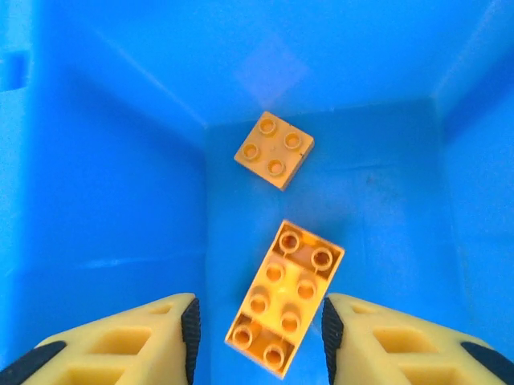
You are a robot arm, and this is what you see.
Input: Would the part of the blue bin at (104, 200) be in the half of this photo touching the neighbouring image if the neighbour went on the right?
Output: no
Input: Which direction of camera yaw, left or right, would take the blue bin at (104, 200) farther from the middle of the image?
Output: right
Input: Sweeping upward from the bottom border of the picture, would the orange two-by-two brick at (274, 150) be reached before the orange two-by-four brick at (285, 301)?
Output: no
